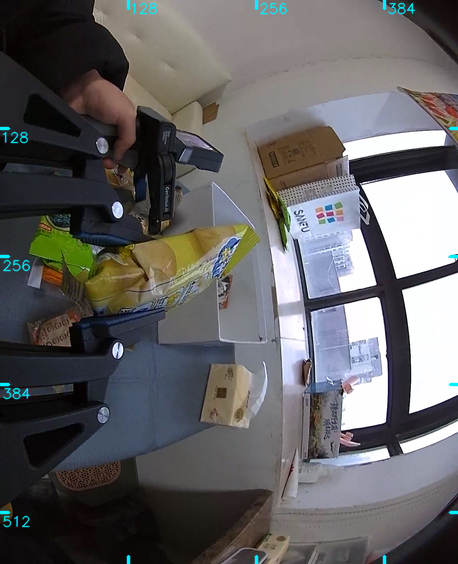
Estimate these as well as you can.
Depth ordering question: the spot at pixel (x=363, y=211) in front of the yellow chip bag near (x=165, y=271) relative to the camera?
nope
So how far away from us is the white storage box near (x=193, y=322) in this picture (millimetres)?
The camera is separated from the white storage box near (x=193, y=322) by 314 mm.
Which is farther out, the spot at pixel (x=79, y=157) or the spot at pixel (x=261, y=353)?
Between the spot at pixel (x=261, y=353) and the spot at pixel (x=79, y=157), the one that lies farther from the camera is the spot at pixel (x=261, y=353).
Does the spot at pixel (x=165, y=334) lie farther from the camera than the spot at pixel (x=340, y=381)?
nope
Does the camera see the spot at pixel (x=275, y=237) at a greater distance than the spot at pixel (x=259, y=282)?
yep
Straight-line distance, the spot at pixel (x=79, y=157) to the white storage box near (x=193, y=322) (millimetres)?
The real-world distance between the spot at pixel (x=79, y=157) and the white storage box near (x=193, y=322) is approximately 280 mm.
